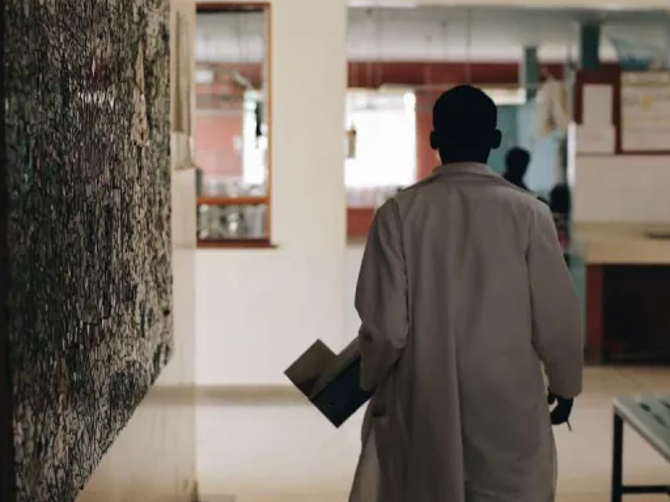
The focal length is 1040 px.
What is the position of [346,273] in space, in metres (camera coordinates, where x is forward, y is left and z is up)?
(6.33, -0.07, -0.14)

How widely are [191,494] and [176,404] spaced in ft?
2.06

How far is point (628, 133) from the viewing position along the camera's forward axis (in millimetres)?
7629

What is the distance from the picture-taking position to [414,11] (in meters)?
9.78

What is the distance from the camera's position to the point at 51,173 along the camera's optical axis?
4.99 ft

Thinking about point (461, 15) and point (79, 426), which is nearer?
point (79, 426)

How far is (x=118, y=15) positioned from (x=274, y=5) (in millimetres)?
4093

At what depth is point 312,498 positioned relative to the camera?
4.28m

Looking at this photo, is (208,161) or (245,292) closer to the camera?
(245,292)

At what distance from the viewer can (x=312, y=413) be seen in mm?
5895

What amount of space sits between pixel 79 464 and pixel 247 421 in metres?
4.02

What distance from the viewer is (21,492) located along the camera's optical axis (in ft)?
4.49

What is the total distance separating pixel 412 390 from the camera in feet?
7.50

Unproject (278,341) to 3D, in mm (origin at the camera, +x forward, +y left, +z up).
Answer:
(6186, 340, -543)

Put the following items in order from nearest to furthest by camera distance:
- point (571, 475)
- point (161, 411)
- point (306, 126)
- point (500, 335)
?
point (500, 335) → point (161, 411) → point (571, 475) → point (306, 126)

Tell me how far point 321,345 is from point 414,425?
464 mm

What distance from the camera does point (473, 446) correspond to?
2.26 meters

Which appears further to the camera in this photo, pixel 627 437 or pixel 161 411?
pixel 627 437

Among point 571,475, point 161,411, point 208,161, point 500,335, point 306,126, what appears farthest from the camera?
point 208,161

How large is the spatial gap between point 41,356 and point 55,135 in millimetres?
333

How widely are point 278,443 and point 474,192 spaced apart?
3.19 m

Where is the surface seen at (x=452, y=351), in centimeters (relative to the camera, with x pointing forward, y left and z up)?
(223, -25, -22)

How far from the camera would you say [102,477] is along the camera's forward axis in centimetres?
207
